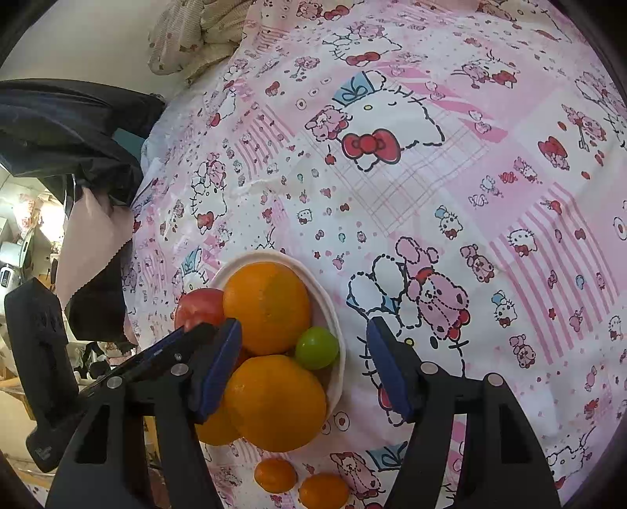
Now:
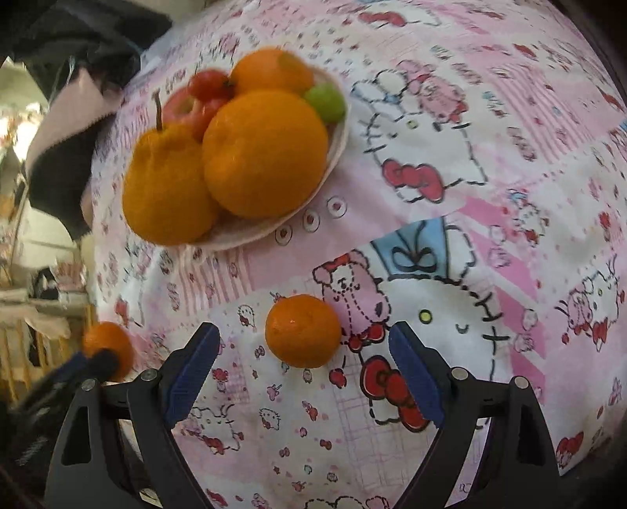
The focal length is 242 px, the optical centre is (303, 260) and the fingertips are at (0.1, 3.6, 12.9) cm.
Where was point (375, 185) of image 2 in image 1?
[371, 409]
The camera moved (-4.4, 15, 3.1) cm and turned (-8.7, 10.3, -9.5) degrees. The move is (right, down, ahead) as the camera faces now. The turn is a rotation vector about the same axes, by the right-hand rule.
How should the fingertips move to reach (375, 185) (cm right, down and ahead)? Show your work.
In image 1: (371, 409)
Lens distortion: too large to triangulate
Depth ≈ 15.5 cm
Right of the camera ≈ 4.9 cm
Down from the camera ≈ -5.1 cm
From the fingertips = (right, down, depth) − fingertips = (4.9, -5.1, 15.5) − (0.1, 3.6, 12.9) = (4.8, -8.7, 2.6) cm
If I closed now, would that point be between the fingertips? no
